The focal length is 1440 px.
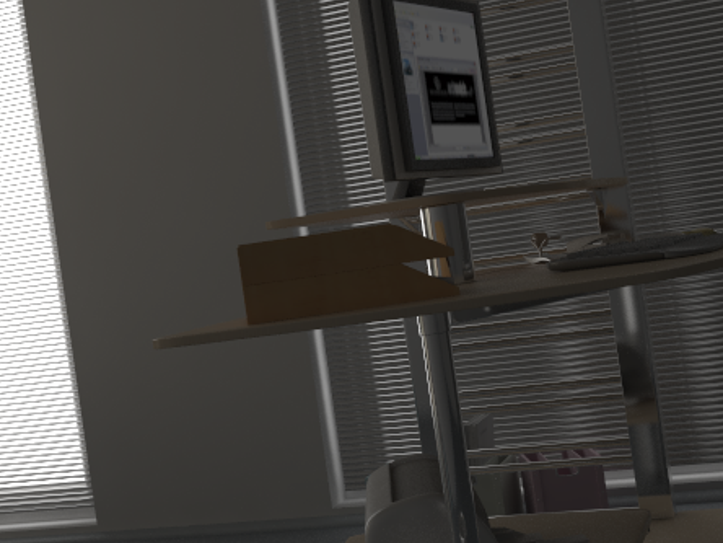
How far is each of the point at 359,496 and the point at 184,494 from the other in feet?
1.79

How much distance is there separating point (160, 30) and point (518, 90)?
112 cm

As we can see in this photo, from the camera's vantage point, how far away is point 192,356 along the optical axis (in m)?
4.47

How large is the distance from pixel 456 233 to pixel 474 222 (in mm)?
1753

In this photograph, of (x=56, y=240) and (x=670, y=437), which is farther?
(x=56, y=240)

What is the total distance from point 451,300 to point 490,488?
1979 millimetres

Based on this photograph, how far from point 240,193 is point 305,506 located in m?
0.97

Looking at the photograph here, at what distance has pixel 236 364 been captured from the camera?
4431mm

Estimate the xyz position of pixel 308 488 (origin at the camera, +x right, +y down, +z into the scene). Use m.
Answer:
(-0.16, 0.66, 4.39)

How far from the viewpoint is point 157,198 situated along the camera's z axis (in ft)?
14.7

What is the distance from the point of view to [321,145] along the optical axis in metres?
4.39

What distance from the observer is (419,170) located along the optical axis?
9.06 feet

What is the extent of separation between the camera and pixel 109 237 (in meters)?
4.53

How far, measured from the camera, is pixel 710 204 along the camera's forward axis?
4.09m

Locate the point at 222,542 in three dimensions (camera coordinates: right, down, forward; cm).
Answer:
(-42, 81, 433)

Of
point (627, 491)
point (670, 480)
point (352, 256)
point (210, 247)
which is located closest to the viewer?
point (352, 256)

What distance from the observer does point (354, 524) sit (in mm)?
4326

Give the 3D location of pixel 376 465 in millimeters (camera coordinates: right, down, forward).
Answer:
(44, 586, 4399)

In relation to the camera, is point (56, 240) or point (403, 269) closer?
point (403, 269)

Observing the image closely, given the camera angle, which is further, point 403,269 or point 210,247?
point 210,247

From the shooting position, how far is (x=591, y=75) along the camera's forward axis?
10.6ft

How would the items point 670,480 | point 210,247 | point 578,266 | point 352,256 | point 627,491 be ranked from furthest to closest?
1. point 210,247
2. point 627,491
3. point 670,480
4. point 578,266
5. point 352,256

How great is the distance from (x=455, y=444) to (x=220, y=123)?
2501 mm
